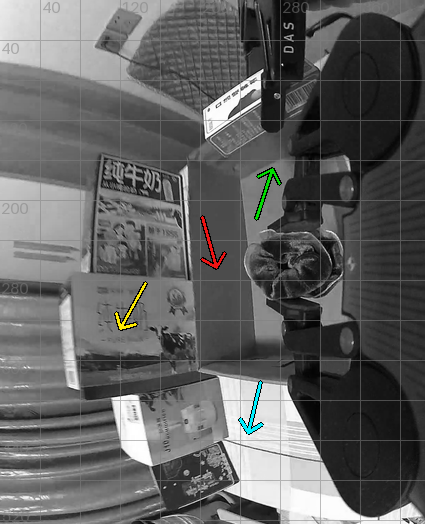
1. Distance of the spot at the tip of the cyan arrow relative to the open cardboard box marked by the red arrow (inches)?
12.5
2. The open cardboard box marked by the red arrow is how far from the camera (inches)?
15.3
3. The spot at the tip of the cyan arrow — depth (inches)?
15.9
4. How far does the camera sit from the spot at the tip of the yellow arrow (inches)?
15.3
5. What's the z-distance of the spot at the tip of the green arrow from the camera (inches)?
16.9
